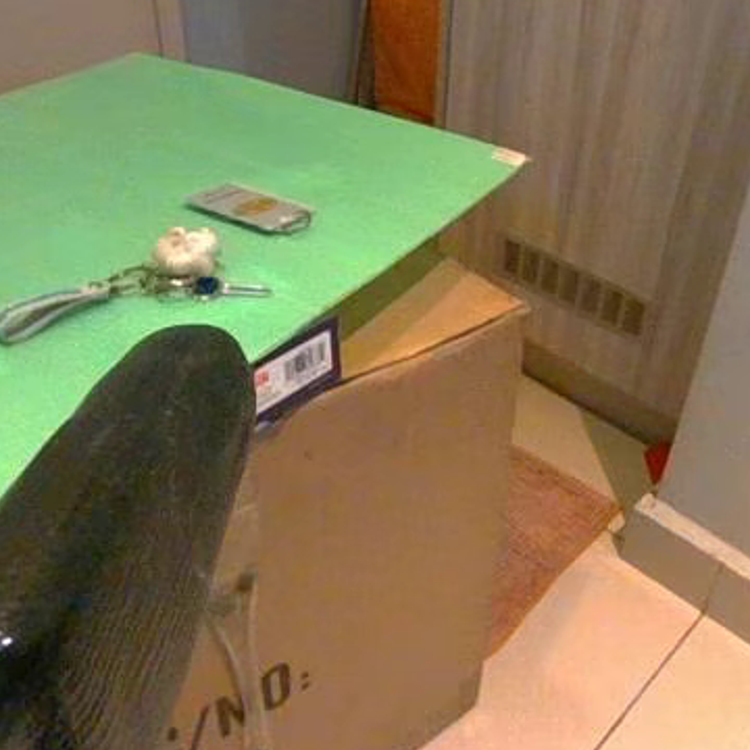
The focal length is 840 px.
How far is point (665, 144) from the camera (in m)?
0.973
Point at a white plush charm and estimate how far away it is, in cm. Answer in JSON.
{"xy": [182, 253], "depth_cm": 47.9}
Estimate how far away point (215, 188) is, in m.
0.598
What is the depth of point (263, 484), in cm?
48.9
